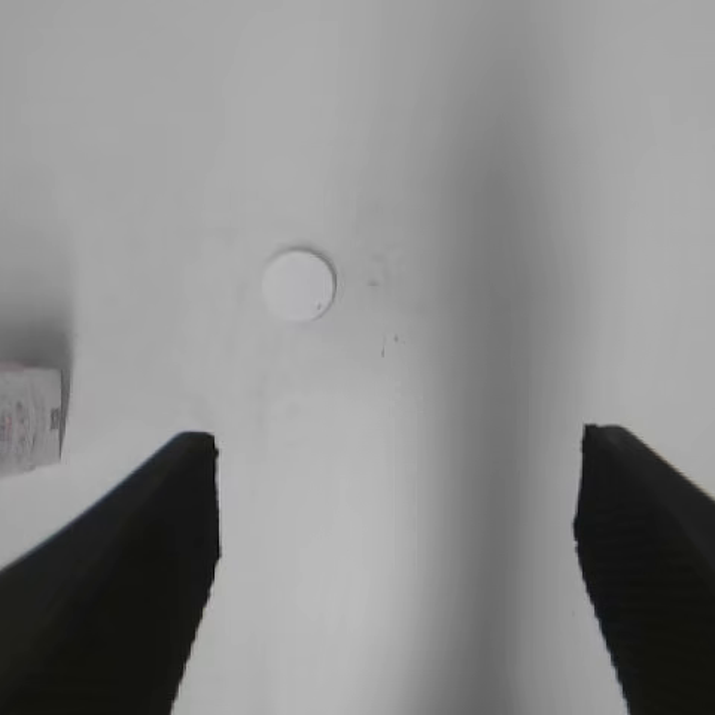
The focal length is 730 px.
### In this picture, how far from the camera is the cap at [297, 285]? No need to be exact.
I'd say 39 cm.

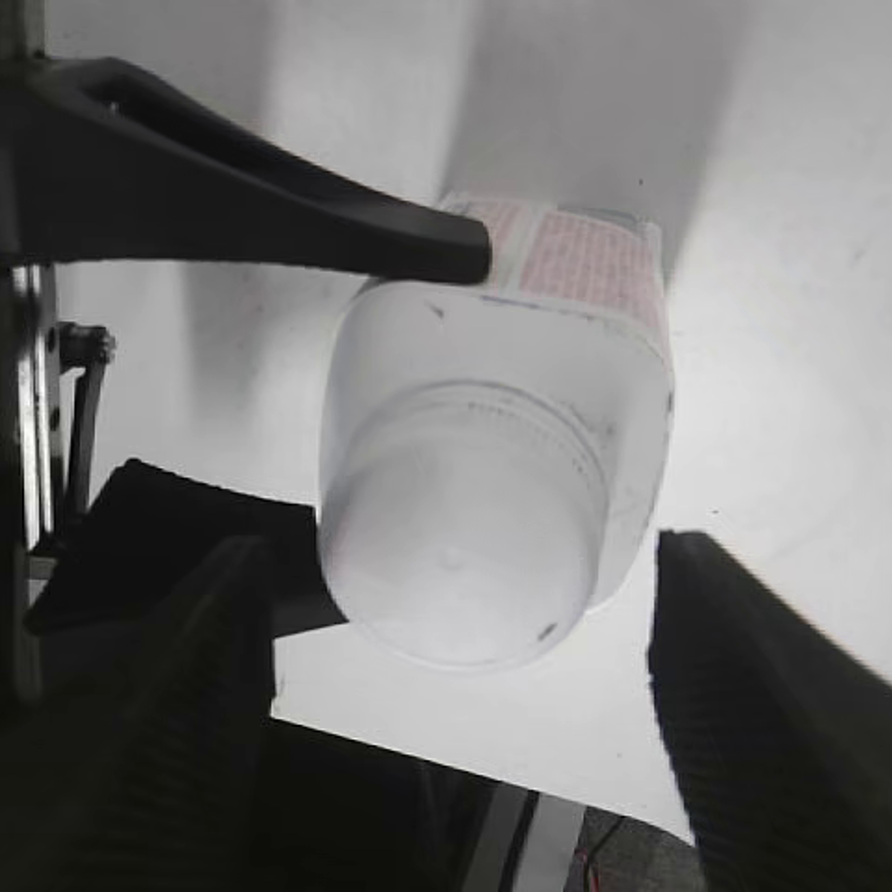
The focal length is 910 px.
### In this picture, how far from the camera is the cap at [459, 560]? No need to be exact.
I'd say 12 cm.

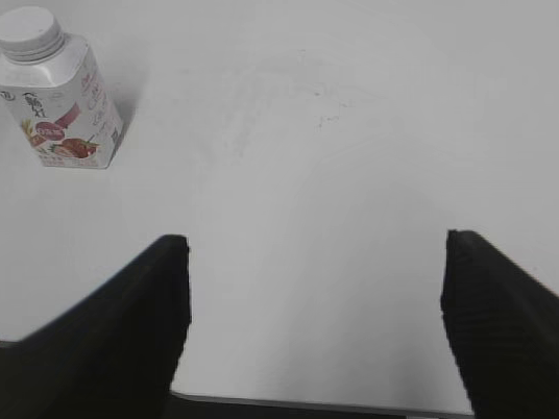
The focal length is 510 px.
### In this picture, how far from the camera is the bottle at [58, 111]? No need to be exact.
I'd say 36 cm.

